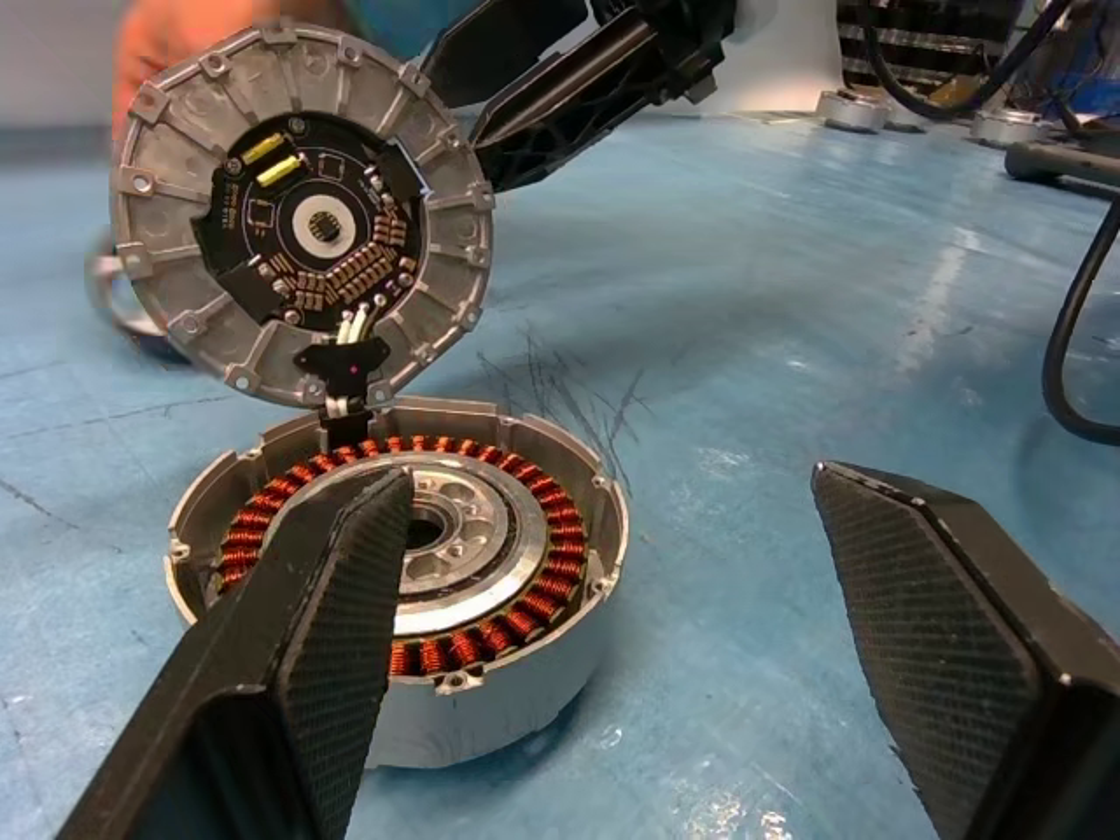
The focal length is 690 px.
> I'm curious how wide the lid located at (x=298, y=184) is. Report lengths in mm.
90
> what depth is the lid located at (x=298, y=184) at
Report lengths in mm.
170
